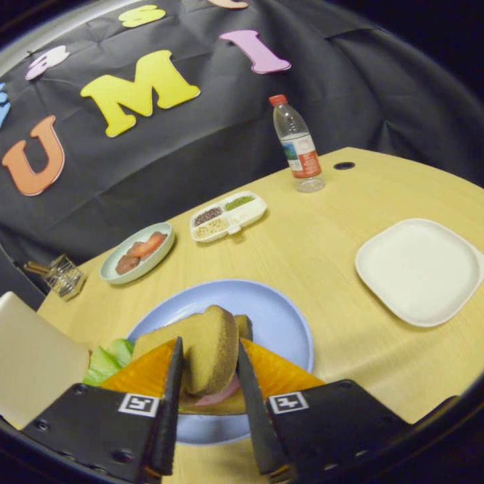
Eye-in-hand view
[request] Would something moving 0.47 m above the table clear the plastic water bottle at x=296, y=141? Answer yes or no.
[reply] yes
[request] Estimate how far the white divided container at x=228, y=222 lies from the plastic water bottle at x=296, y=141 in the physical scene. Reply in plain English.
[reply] It's about 0.227 m.
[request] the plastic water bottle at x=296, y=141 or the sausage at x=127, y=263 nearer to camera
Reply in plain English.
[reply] The plastic water bottle is closer.
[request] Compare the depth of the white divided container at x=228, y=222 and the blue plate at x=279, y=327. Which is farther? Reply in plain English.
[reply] It's the white divided container.
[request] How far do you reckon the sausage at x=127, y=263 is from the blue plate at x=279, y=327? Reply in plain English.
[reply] I get 0.380 m.
